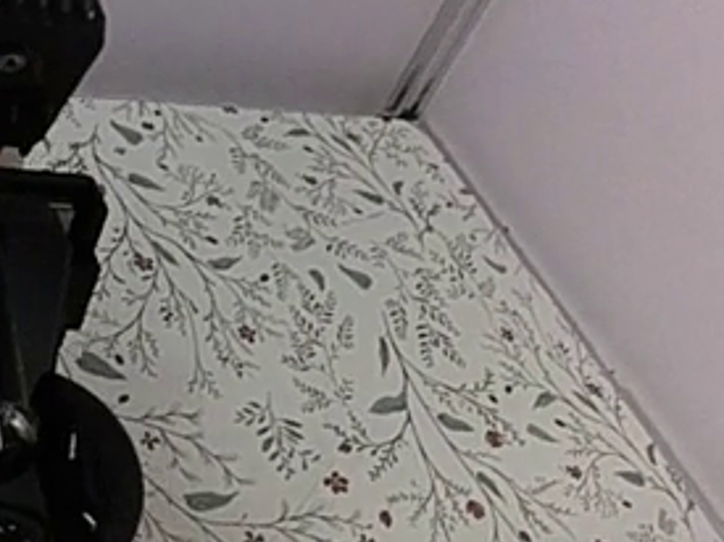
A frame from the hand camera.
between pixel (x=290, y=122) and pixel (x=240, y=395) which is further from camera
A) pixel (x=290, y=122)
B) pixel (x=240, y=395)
A)
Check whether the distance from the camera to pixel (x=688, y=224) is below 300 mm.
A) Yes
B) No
B)
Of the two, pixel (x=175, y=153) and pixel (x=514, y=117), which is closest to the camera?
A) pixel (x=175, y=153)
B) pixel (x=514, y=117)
A)
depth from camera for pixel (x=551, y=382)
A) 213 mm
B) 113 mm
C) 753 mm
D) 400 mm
C)
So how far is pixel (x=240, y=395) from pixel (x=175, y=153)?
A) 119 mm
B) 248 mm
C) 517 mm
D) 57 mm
B)
